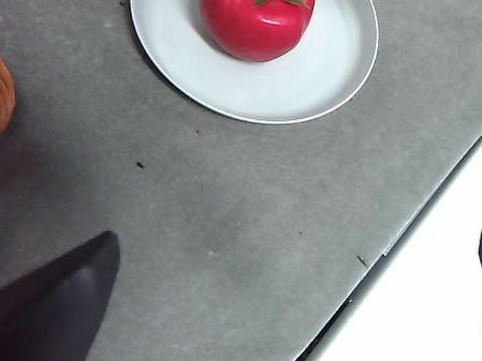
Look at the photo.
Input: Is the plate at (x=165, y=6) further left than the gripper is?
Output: Yes.
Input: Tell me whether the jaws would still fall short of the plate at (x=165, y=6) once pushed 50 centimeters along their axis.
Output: No.
